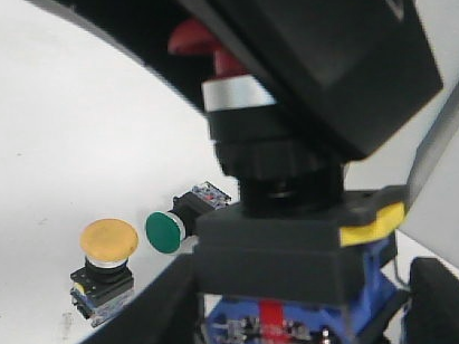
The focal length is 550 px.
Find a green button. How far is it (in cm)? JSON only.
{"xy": [162, 230], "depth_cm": 47.8}
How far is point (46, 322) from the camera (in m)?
0.408
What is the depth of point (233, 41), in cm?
8.6
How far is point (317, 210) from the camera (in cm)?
10.3
